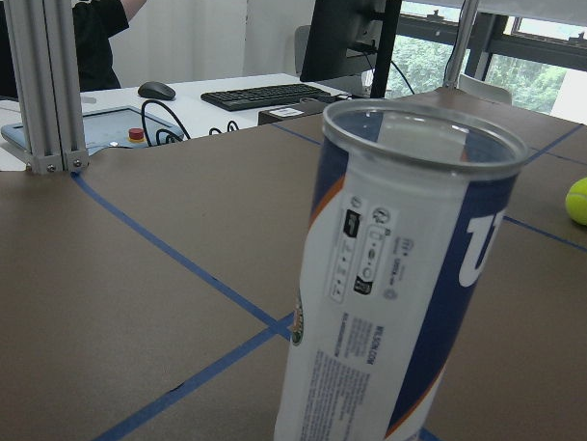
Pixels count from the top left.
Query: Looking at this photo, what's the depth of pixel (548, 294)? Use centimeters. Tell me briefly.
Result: Looking through the camera, pixel (548, 294) is about 46.1 centimetres away.
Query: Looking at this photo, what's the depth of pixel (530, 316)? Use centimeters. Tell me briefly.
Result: Looking through the camera, pixel (530, 316) is about 42.5 centimetres away.
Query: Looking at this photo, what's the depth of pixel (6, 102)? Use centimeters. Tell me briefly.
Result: Looking through the camera, pixel (6, 102) is about 109.0 centimetres away.
